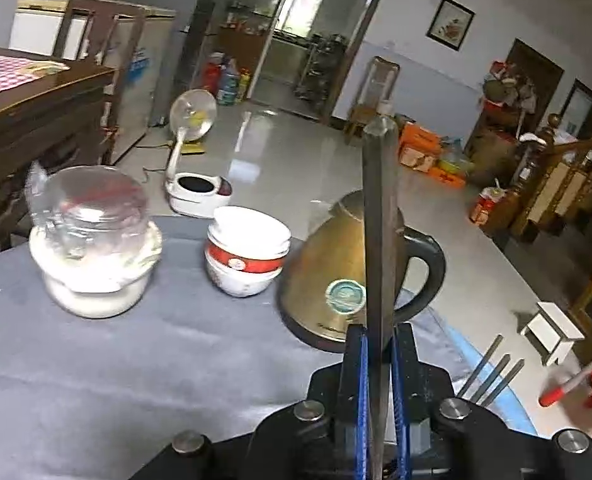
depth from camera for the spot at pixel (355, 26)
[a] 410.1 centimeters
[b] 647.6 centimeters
a
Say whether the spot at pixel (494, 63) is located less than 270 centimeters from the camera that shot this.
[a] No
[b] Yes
a
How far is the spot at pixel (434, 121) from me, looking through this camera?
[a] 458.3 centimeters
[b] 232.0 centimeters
a
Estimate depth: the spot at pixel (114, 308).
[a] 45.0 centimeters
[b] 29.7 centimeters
a
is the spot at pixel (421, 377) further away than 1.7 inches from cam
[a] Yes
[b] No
a
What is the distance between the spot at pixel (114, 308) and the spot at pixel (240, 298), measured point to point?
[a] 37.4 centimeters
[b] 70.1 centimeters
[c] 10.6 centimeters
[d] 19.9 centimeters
d
